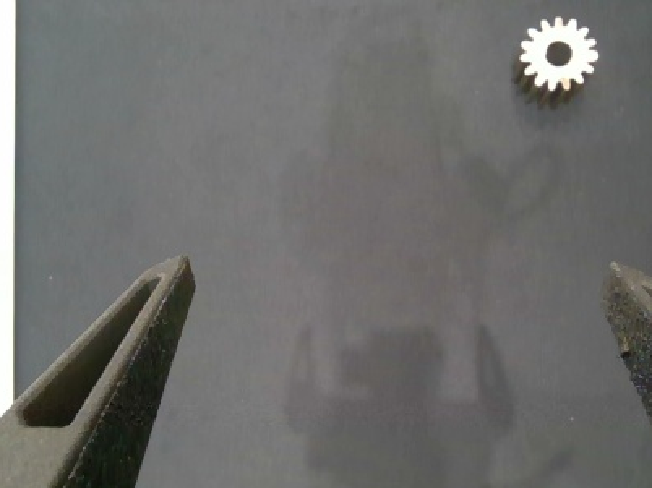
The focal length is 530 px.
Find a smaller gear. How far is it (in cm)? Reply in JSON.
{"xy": [557, 57], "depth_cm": 30.1}
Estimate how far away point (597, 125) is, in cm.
31.3
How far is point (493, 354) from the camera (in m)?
0.31
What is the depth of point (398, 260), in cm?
32.2
